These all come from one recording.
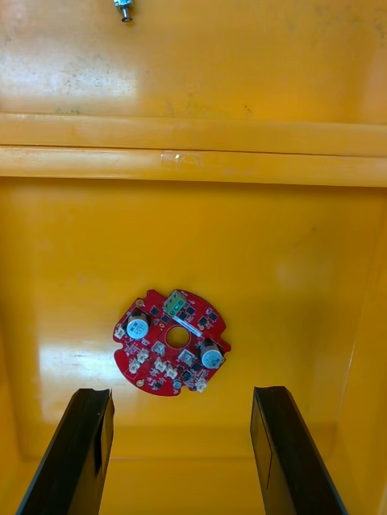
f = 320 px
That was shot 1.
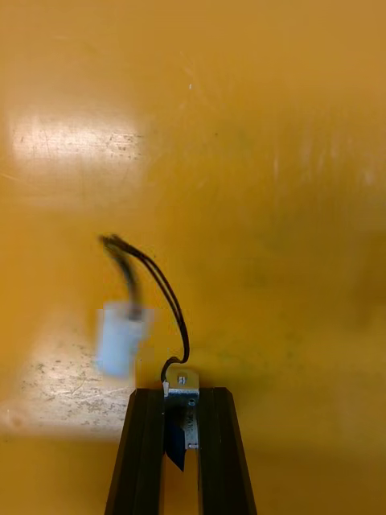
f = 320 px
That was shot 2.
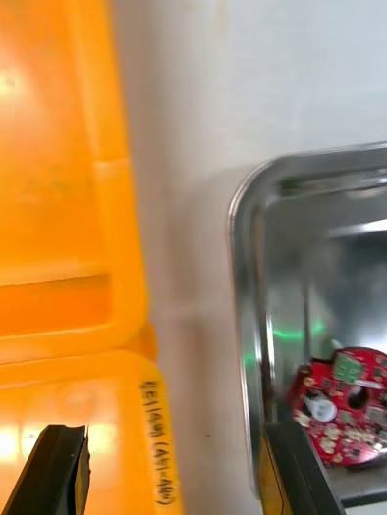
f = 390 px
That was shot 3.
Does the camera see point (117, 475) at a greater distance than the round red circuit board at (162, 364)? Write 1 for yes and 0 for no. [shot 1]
1
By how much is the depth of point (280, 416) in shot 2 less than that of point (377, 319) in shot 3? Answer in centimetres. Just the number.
17.6
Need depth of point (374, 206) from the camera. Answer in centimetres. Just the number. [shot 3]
25.4
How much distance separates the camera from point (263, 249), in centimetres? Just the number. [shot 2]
9.0
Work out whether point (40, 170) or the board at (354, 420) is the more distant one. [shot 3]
board at (354, 420)
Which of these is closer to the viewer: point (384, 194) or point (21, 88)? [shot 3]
point (21, 88)
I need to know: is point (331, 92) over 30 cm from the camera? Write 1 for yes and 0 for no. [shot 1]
0
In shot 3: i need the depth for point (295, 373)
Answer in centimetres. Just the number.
28.4
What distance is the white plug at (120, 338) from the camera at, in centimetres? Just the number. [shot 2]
9.8
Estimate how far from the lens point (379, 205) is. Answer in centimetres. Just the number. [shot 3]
25.4
